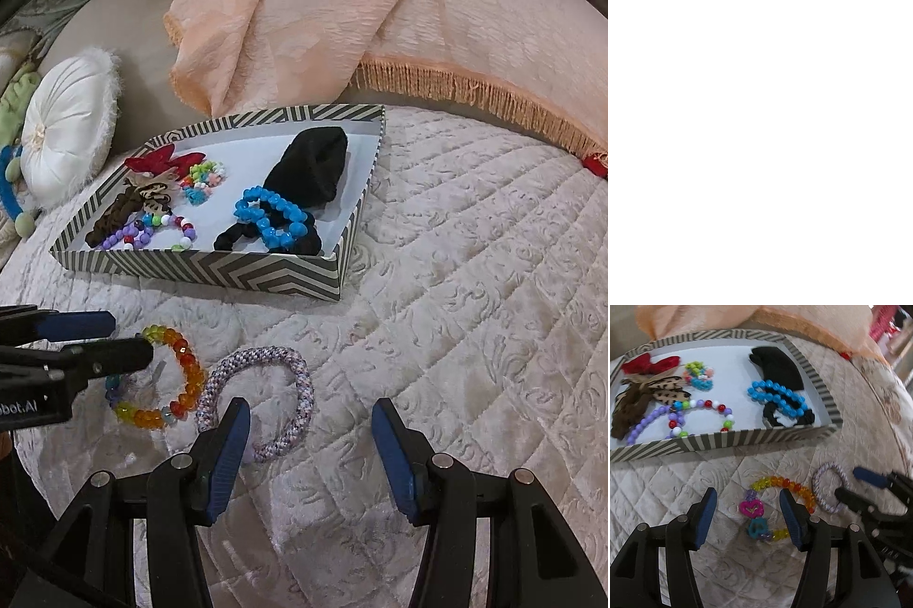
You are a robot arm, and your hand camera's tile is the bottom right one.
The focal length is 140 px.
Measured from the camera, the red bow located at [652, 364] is 13.9 cm away.
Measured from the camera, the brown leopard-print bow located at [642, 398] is 11.8 cm away.
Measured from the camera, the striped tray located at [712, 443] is 12.5 cm away.
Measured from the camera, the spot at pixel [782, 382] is 16.9 cm away.
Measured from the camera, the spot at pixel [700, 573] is 9.3 cm away.
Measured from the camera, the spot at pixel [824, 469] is 15.9 cm away.
